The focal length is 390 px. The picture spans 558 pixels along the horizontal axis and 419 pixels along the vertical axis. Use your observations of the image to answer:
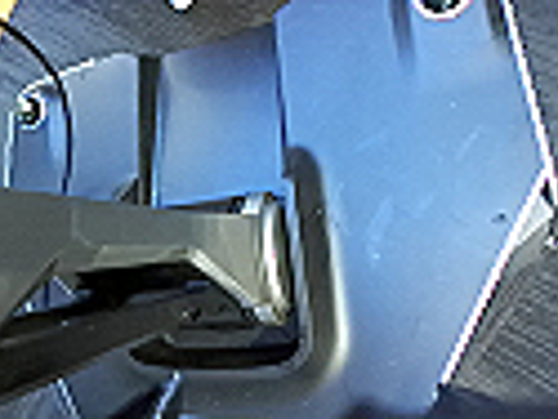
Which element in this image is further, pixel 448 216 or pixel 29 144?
pixel 29 144

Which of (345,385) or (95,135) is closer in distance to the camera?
(345,385)

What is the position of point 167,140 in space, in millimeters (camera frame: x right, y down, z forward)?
(-136, -84, 462)

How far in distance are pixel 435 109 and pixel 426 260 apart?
13.9 cm

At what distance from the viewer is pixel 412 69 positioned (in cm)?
38.3

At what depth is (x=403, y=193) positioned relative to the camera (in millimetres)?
364

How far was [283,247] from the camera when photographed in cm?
35.9

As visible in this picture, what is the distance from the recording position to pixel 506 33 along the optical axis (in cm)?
37.9

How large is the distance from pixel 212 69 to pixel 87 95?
0.18m

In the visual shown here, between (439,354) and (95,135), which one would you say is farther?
(95,135)

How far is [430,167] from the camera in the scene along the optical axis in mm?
364

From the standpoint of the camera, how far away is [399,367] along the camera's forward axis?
1.132ft

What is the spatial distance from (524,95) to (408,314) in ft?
0.71

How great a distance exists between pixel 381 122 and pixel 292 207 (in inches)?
4.58

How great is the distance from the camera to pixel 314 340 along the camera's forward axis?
0.35 meters

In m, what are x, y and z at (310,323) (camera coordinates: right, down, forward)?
(0.027, 0.103, 0.357)

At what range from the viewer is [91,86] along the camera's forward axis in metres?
0.50

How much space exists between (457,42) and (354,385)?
12.85 inches

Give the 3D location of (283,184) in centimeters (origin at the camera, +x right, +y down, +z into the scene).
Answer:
(0.3, -2.4, 39.2)

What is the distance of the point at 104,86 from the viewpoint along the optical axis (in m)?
0.49

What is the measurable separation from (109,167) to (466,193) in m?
0.39
